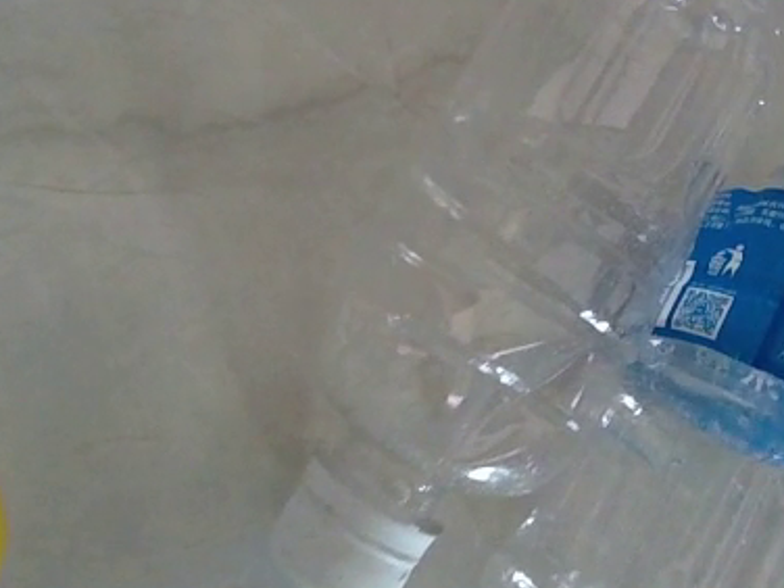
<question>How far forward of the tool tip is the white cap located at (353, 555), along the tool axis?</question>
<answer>4.6 centimeters</answer>
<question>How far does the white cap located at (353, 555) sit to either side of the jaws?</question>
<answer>Left: 1.1 centimeters</answer>
